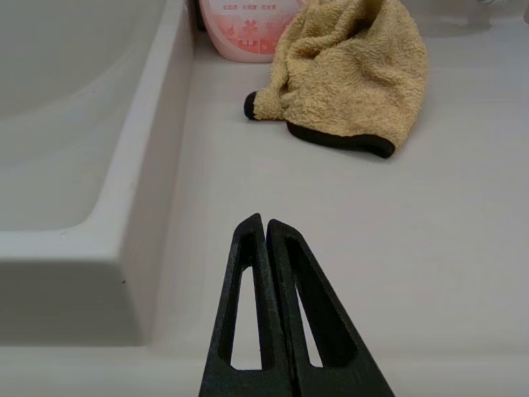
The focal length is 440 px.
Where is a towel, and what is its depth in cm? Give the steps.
Pixel: (343, 93)
Endpoints: (278, 44), (423, 95)
Size in pixels = sqrt((423 - 278)**2 + (95 - 44)**2) = 154 px
Real size ~ 12.0 cm
Depth = focal length * real size / size in pixels = 440 * 12.0 / 154 = 34.3 cm
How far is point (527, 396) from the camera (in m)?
0.18
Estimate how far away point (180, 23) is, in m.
0.34
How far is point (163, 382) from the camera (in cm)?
18.3
